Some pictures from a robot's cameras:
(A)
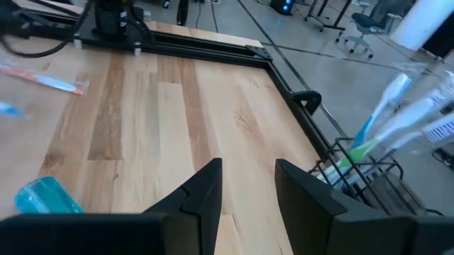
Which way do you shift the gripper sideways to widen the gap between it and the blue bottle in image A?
Right
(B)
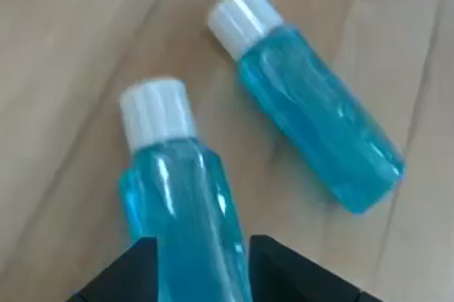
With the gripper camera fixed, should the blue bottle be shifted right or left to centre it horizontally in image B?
Left
